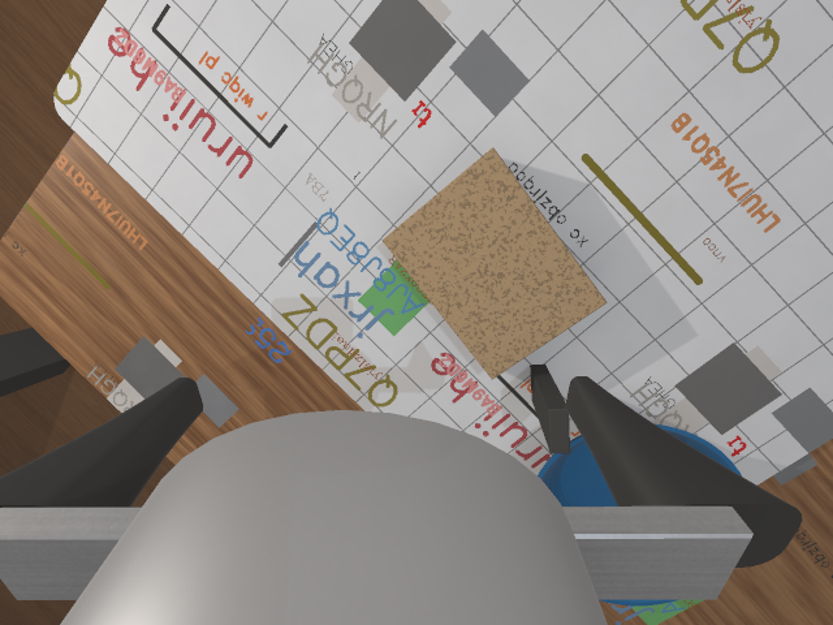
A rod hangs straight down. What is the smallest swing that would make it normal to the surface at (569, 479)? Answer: 0°
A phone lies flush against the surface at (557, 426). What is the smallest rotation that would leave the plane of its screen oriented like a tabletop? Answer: 1°
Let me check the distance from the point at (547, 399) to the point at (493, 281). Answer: 8.7 cm
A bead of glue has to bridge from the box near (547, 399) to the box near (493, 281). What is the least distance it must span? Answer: 1.9 cm
